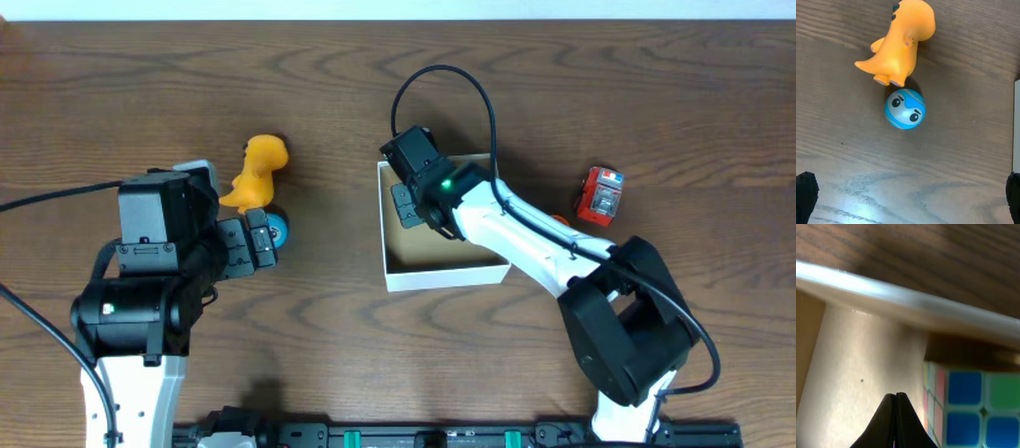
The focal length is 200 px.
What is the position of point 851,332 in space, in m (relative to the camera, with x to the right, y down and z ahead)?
(-0.042, -0.002, 0.146)

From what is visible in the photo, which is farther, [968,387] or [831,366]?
[831,366]

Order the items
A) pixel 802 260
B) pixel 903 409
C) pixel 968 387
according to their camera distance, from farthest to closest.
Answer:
pixel 802 260 → pixel 968 387 → pixel 903 409

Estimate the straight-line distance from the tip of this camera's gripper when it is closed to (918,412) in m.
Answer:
0.060

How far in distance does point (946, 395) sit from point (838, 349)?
0.088 metres

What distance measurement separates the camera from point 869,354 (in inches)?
5.77

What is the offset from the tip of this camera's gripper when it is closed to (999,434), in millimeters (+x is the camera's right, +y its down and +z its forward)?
(48, 11, 0)

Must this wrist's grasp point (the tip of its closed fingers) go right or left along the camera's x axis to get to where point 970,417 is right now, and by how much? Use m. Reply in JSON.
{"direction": "right", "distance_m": 0.035}

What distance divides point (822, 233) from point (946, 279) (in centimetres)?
9.8

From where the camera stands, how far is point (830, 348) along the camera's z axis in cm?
14.5

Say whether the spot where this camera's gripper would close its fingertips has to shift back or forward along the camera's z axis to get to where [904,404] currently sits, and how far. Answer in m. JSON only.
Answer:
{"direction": "back", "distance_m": 0.017}

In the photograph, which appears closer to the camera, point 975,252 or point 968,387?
point 968,387

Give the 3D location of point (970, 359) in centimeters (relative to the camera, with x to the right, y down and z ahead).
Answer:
(4.6, 1.7, 15.3)

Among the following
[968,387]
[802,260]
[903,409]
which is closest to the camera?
[903,409]

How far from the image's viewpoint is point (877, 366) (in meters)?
0.147

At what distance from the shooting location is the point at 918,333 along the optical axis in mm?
150

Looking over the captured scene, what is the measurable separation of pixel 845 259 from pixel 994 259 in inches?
4.38

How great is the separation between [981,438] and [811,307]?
130mm

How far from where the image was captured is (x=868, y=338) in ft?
0.481

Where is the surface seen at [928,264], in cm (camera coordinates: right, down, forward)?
(1.5, -5.3, 15.1)

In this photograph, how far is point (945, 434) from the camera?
0.092m

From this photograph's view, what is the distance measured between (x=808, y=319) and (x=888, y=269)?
2.70 inches

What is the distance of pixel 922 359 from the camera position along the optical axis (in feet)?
0.492

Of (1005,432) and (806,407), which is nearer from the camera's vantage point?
(1005,432)

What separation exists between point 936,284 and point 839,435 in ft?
0.436

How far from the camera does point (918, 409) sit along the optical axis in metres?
0.149

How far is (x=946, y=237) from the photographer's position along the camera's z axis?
15.2cm
